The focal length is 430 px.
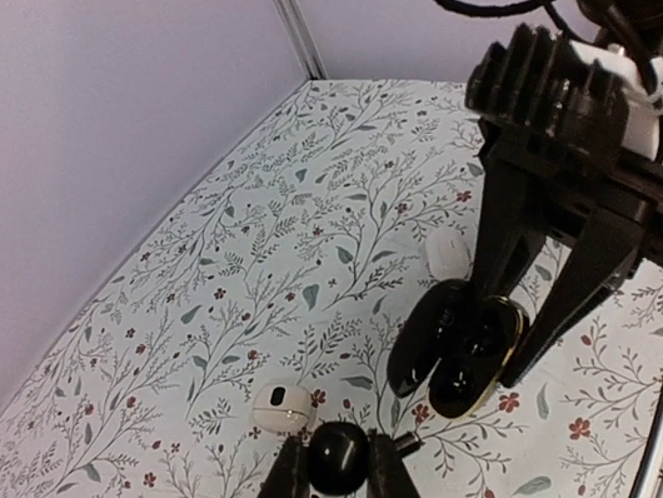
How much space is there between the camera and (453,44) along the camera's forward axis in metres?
0.660

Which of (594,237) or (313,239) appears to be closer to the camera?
(594,237)

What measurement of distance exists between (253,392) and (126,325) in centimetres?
24.2

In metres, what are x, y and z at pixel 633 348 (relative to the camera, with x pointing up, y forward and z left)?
(-0.086, 0.292, -0.254)

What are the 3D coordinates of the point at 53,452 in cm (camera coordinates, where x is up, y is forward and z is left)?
(-26.0, 42.2, 35.2)

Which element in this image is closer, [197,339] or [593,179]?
[593,179]

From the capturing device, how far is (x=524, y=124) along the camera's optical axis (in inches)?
3.39

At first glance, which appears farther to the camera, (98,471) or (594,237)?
(98,471)

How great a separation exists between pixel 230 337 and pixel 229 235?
0.170 metres

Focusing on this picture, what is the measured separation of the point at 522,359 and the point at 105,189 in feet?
2.111

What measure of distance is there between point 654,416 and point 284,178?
1.798 feet

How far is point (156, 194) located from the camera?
68.2cm

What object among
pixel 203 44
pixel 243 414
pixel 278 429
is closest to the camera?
pixel 278 429

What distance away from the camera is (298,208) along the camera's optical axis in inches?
22.40

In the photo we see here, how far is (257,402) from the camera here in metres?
0.366

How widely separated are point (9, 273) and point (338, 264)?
1.591 ft

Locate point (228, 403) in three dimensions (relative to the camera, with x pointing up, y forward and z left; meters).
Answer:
(-0.154, 0.400, 0.103)

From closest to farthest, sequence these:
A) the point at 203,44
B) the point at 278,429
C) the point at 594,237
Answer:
the point at 594,237, the point at 278,429, the point at 203,44

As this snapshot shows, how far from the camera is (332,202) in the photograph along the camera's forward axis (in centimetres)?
55.2

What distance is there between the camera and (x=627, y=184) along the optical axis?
0.132 meters

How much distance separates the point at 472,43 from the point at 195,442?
70.0 centimetres

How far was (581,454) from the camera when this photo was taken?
259 millimetres

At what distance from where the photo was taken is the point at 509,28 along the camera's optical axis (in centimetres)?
57.1
